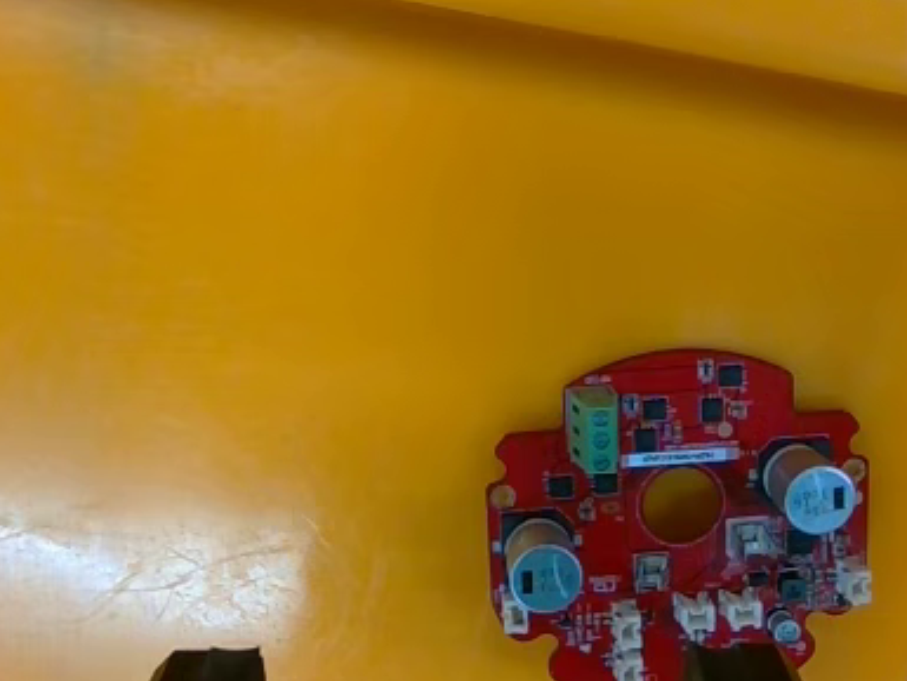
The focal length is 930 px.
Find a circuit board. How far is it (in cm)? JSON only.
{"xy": [658, 505], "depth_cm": 22.2}
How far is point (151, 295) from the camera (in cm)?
20.3
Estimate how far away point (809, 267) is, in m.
0.210
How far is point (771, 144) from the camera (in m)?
0.201
